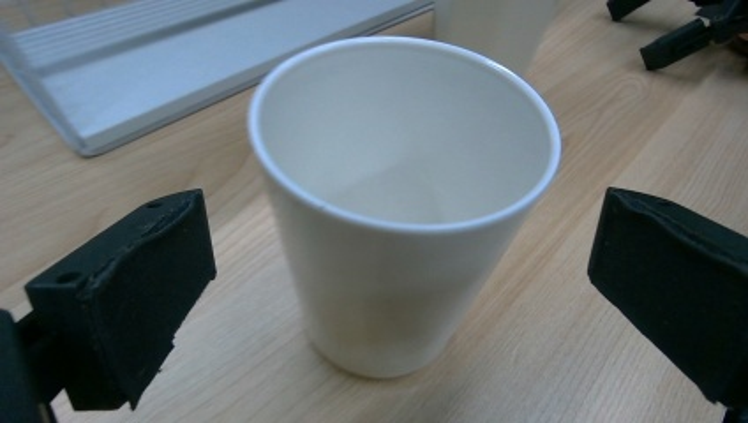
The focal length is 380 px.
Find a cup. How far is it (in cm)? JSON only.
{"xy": [494, 27], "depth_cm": 23.3}
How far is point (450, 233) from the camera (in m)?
0.08
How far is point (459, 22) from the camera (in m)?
0.24
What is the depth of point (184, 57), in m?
0.27
